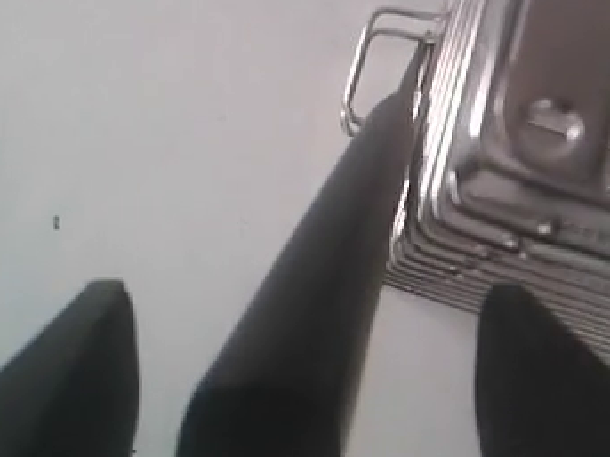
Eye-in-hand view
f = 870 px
quick q: the surface at [390, 411] farther from cam than the surface at [459, 338]?
Answer:
yes
How far does the camera sit from the surface at [192, 315]? [cm] Just the number.
Answer:
28.5
Tell me how far into the scene the surface at [176, 383] sits, measured from the camera. [cm] Just the number.
Answer:
10.3
please estimate depth for the surface at [61, 63]
[cm] Just the number.
Answer:
29.5
Please verify whether the lens is less than 5 centimeters from the surface at [459, 386].
Answer:
no
